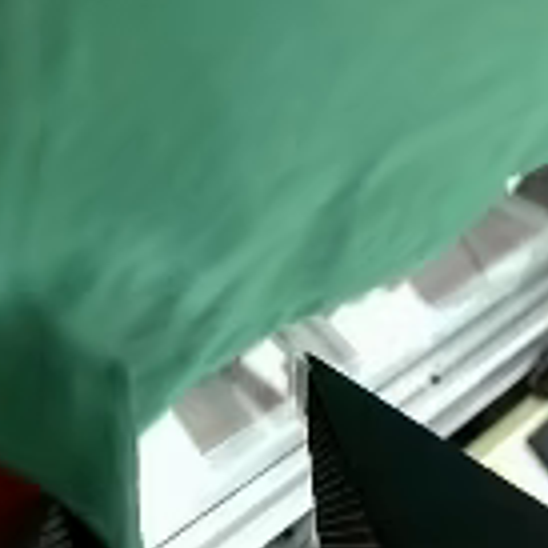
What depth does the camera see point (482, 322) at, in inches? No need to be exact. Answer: About 20 in.
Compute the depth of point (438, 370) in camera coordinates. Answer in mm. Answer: About 492 mm.
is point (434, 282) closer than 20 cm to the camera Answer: No.
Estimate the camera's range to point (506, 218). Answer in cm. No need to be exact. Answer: About 40 cm.
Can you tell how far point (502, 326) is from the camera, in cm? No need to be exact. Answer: About 51 cm.
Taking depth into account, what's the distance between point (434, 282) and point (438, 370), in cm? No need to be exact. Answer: About 12 cm.
